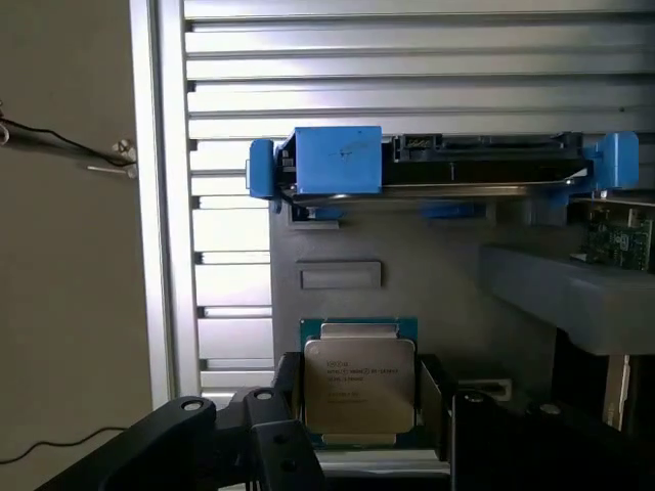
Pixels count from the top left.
Q: the spot at (78, 475) further from lens than the spot at (62, 203)
A: no
Q: What's the 3D distance the spot at (391, 312) to the spot at (78, 475) in metres? Number only.
A: 0.226
Q: Tell me if the spot at (131, 198) is nearer to the camera than 2.6 m.
A: yes
Q: What's the depth to the spot at (250, 296) in metres? Number only.
A: 0.286
